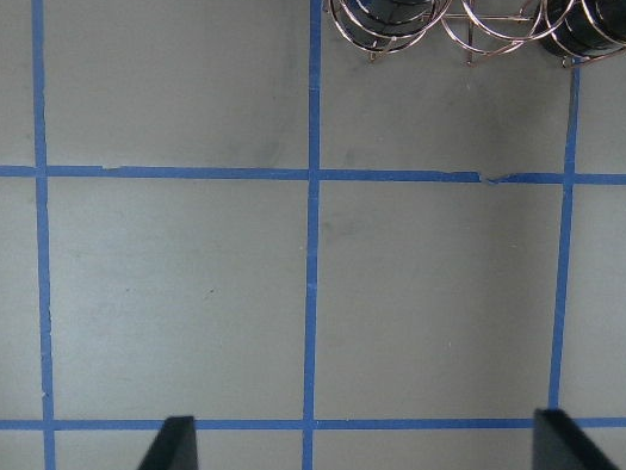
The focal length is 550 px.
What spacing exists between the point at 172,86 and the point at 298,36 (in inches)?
4.74

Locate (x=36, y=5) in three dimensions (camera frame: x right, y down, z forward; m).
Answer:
(-0.240, -0.199, 0.475)

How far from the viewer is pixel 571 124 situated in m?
0.499

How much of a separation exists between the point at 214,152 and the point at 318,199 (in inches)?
4.09

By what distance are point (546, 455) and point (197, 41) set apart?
1.449 feet

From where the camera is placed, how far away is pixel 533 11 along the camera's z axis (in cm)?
48.2

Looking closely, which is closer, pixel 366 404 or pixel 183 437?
pixel 183 437

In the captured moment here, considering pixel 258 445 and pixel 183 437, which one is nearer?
pixel 183 437

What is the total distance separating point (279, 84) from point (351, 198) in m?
0.121

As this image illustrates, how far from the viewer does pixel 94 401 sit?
527 mm

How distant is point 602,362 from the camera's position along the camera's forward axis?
1.745 ft

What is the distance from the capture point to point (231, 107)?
19.31 inches

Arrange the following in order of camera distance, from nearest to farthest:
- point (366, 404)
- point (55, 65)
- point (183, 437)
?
point (183, 437) → point (55, 65) → point (366, 404)

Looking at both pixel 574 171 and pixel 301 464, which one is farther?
pixel 301 464

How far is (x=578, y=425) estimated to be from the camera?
542 mm

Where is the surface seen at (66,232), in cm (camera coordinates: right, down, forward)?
(-22.3, -0.3, 50.3)

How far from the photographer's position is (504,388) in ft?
1.750

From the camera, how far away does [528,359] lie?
530mm

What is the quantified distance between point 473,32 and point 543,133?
11.1 cm

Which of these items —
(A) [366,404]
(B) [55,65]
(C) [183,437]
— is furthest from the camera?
(A) [366,404]

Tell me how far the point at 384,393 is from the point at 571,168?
274 millimetres

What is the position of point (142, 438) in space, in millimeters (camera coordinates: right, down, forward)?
(-162, 193, 533)

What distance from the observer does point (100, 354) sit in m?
0.520
